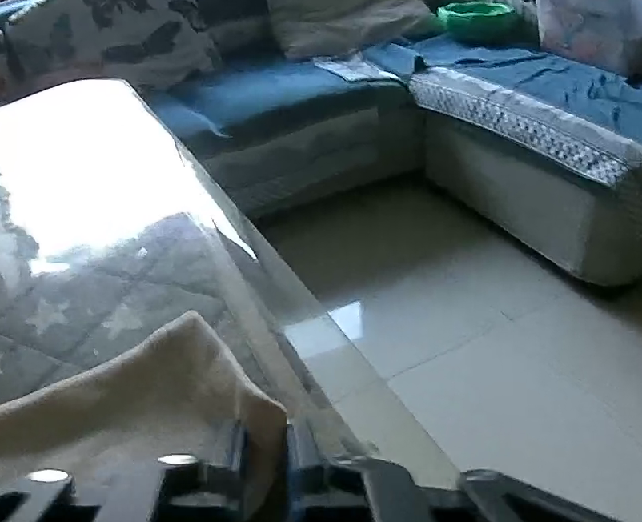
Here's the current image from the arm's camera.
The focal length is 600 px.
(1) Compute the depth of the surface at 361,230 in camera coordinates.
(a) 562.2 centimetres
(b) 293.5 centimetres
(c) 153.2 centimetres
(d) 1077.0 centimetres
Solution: c
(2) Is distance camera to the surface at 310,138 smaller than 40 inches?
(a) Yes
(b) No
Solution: b
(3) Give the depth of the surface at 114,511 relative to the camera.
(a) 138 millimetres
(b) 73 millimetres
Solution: b
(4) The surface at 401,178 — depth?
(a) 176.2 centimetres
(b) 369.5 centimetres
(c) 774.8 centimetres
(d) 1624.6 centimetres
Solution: a
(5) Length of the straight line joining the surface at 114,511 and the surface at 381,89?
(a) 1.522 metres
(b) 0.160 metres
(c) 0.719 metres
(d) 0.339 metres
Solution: a
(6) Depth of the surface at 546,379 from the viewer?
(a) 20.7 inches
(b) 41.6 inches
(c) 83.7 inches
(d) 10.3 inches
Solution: b
